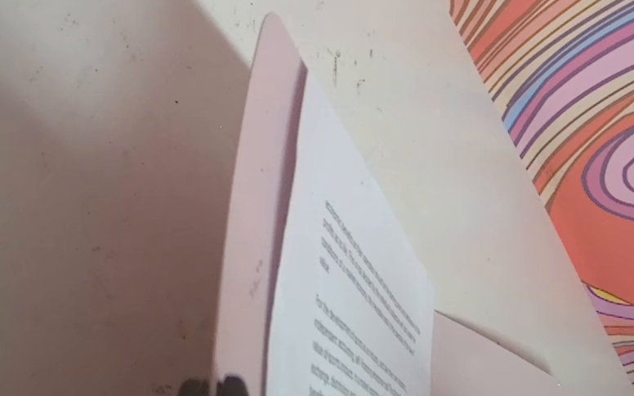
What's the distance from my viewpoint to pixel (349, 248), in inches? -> 8.8
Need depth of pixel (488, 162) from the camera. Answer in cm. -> 51.5
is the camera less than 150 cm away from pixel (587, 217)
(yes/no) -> yes
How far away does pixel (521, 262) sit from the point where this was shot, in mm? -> 540
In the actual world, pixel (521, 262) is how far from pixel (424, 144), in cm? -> 19.6
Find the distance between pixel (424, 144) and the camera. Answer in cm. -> 39.4
